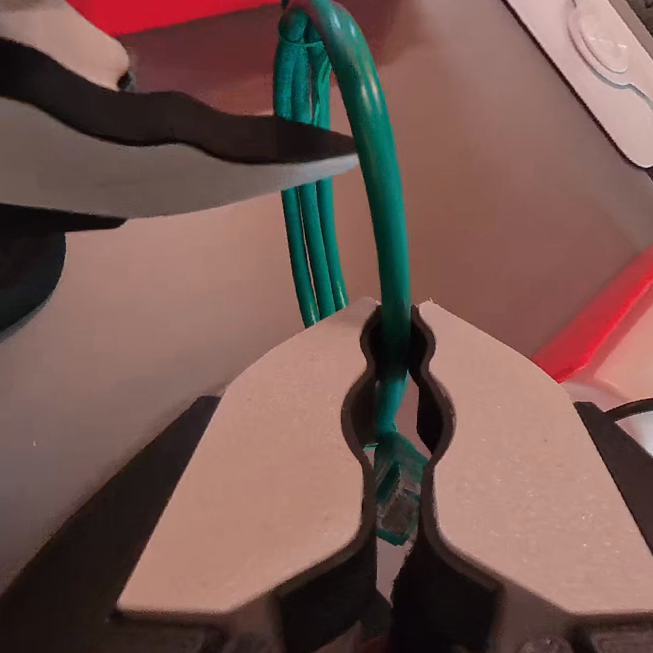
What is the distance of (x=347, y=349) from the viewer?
4.24 inches

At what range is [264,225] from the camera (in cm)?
29.6

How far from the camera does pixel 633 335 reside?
27.9 centimetres

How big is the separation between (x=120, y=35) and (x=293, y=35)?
19.9 centimetres

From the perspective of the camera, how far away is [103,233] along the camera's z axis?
0.861 ft

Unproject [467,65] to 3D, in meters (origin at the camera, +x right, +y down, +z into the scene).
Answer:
(0.108, -0.194, 0.422)

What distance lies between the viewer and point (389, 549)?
25.5cm

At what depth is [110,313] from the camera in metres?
0.250

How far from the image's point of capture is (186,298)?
0.265 metres

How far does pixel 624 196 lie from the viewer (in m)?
0.446

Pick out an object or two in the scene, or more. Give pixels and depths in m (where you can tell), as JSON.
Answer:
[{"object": "coiled green network cable", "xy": [376, 135]}, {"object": "grey table", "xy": [492, 179], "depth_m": 0.384}]

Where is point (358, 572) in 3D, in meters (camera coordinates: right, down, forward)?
(0.005, 0.031, 0.071)
